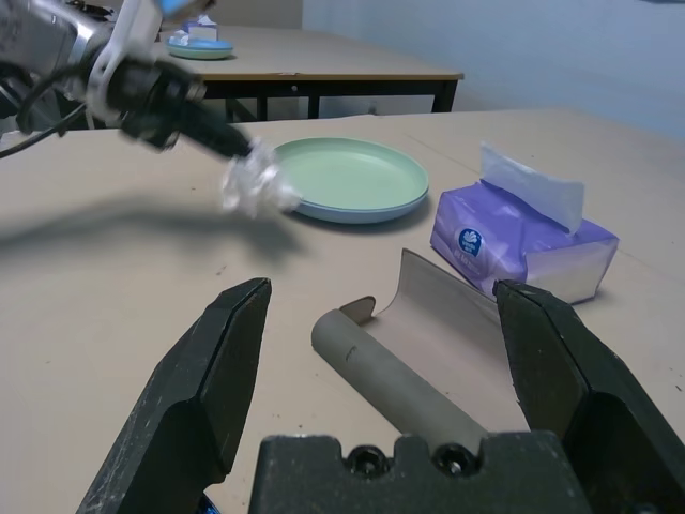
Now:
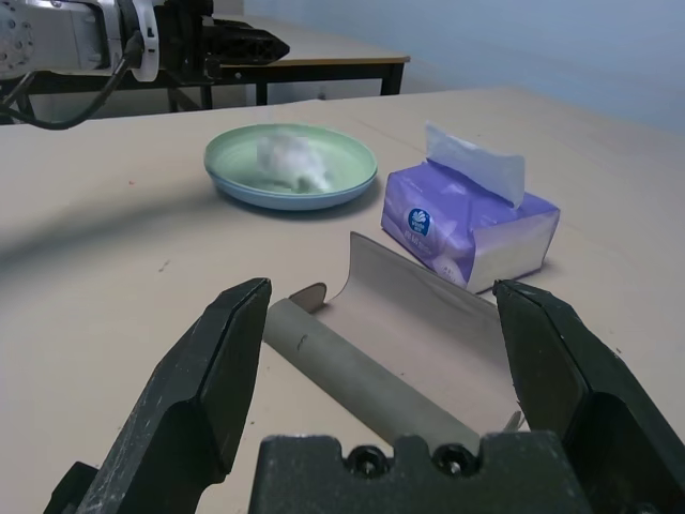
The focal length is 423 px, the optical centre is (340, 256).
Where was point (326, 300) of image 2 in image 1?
[374, 313]
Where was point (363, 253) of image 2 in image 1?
[413, 269]
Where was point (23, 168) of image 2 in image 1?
[97, 171]
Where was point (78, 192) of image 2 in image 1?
[145, 195]
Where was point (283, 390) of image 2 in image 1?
[329, 398]
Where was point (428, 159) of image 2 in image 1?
[482, 179]
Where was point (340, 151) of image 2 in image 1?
[392, 167]
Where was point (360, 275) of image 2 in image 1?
[408, 291]
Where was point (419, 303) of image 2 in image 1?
[467, 323]
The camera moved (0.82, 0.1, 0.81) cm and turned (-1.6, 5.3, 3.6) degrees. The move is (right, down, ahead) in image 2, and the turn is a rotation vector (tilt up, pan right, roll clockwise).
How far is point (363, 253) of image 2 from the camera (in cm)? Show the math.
Same point in image 1: (413, 269)
Lens distortion: small
With the camera's turn undone = (413, 269) rotated by (1.6, -5.3, -3.6) degrees = (374, 254)
Shift in x = 374 - 363 = 11 px
Pixels from centre = 374 - 340 = 34 px
Depth = (focal length * move right - pixels from centre * move ahead) / shift = (423 * 0.82 - 34 * 0.81) / 11 = (346.86 - 27.54) / 11 = 319.32 / 11 = 29.0 cm
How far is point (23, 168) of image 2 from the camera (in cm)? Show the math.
Same point in image 1: (97, 171)
Lens distortion: too large to triangulate
Estimated depth: about 43.9 cm
